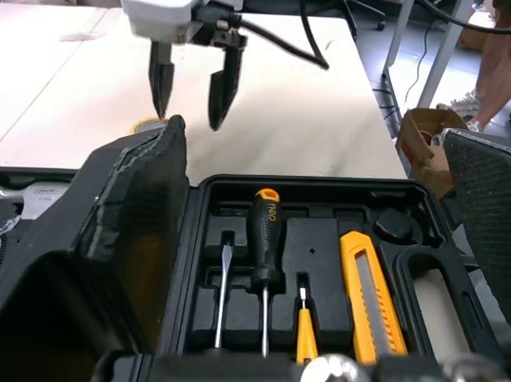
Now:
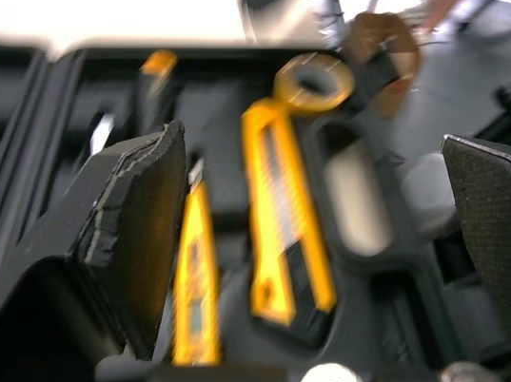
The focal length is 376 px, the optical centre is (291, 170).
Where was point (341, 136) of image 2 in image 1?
[424, 264]
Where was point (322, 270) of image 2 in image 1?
out of view
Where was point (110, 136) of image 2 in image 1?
[235, 257]
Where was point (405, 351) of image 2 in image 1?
out of view
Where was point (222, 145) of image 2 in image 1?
[323, 268]
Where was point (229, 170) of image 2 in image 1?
[330, 292]
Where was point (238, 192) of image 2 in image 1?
[339, 313]
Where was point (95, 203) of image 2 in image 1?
on the gripper
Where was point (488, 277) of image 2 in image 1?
on the gripper
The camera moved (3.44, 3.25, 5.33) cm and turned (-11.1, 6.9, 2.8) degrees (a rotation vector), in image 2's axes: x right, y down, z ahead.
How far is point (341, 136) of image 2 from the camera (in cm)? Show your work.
In image 1: (424, 264)
Lens distortion: small
With the camera's turn undone = (424, 264) rotated by (11.1, -6.9, -2.8) degrees = (374, 182)
Disparity in y = 182 - 136 = 46 px
Pixels from centre = 182 - 170 = 12 px
Depth = (focal length * move down - pixels from centre * move ahead) / disparity = (376 * 3.25 - 12 * 5.33) / 46 = (1222 - 63.96) / 46 = 1158.04 / 46 = 25.2 cm
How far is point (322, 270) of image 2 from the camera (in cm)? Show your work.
In image 1: out of view, so can't triangulate
Depth by eye: about 18.8 cm
